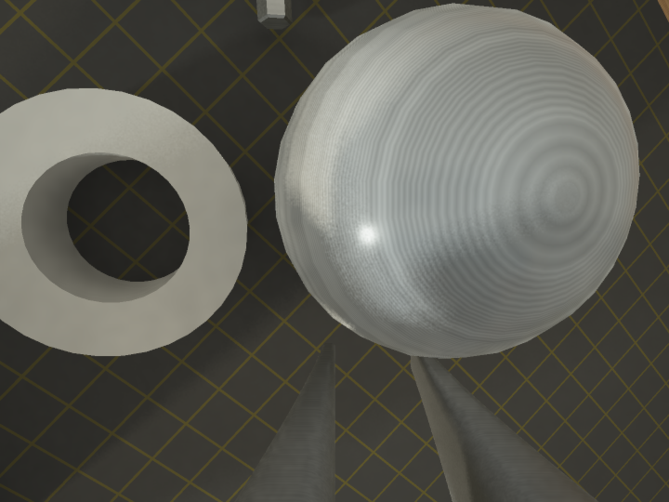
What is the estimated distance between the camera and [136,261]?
0.097 metres

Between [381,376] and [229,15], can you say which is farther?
[381,376]

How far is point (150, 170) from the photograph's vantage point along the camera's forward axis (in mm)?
94

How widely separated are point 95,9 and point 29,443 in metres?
0.113

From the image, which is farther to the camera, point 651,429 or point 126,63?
point 651,429

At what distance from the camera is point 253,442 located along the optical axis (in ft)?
0.370

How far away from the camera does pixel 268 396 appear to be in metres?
0.111

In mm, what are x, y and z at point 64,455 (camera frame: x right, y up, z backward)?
(-75, -57, -101)

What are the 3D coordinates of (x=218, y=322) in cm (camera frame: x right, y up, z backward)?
(-3.3, -2.0, -10.4)

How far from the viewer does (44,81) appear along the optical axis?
8.6 cm

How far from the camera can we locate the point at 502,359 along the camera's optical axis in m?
0.129

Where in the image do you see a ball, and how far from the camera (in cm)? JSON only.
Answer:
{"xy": [457, 180], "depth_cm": 4.4}

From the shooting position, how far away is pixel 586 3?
114mm

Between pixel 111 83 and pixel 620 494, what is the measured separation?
0.779ft

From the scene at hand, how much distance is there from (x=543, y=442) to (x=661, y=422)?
5.9cm

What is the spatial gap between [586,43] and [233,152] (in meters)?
0.117

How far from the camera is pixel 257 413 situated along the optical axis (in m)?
0.111

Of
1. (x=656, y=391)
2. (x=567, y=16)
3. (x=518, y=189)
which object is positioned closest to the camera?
(x=518, y=189)
